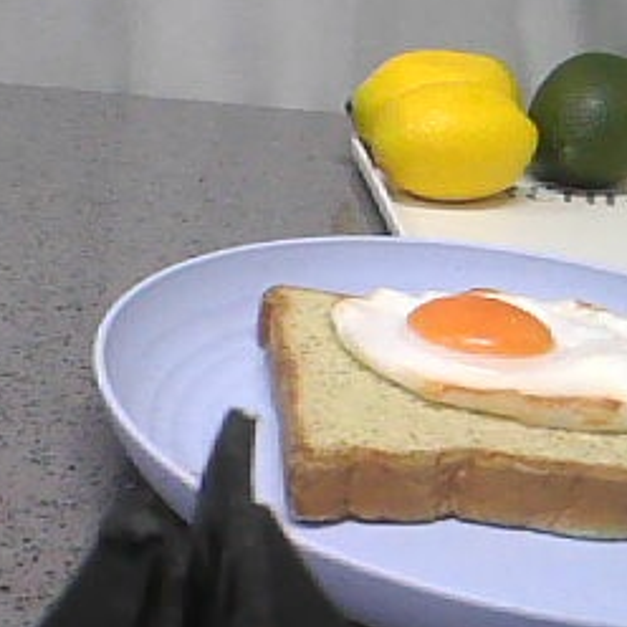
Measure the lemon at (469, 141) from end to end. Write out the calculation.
Real span ≈ 7.7 cm
Edges: (370, 141), (534, 141)
Apparent span = 534 - 370 = 164 px
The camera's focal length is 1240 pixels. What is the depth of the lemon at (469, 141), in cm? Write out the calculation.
Depth = focal length · real span / apparent span = 1240 · 7.7 / 164 = 58.2 cm
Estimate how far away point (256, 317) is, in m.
0.399
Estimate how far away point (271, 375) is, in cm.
36.4
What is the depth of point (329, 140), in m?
0.711
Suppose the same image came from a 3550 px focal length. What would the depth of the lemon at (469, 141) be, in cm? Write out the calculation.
Depth = focal length · real span / apparent span = 3550 · 7.7 / 164 = 166.7 cm
